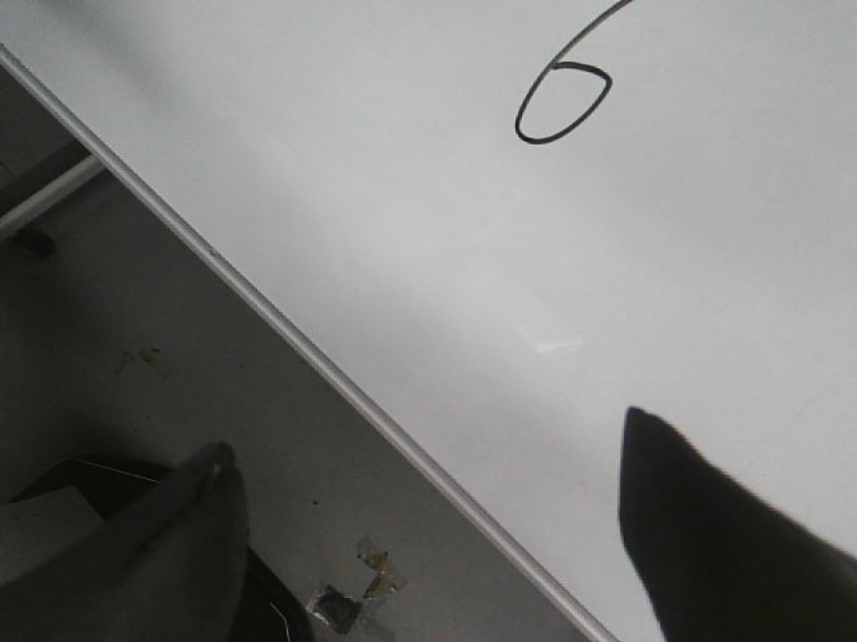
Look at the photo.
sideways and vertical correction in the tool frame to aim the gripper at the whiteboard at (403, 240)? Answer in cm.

left: 1.8, down: 3.4

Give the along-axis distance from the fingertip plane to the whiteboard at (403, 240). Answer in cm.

29.7

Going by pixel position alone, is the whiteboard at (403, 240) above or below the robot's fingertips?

above

